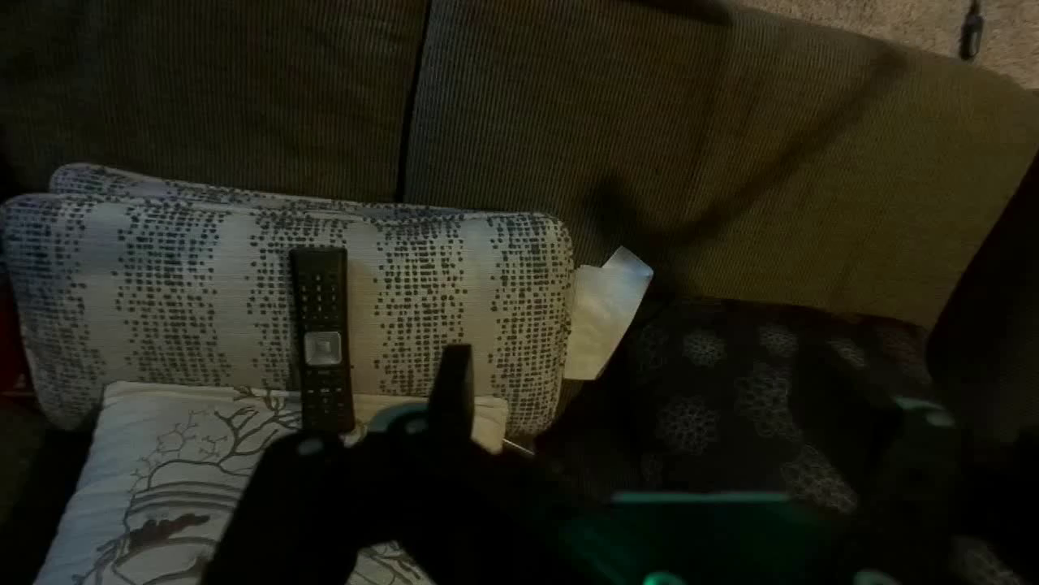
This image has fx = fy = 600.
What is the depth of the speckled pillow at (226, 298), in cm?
59.8
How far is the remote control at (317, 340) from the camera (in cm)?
56.2
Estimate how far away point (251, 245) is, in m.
0.584
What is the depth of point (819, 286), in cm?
83.7
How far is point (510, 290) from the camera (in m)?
0.618
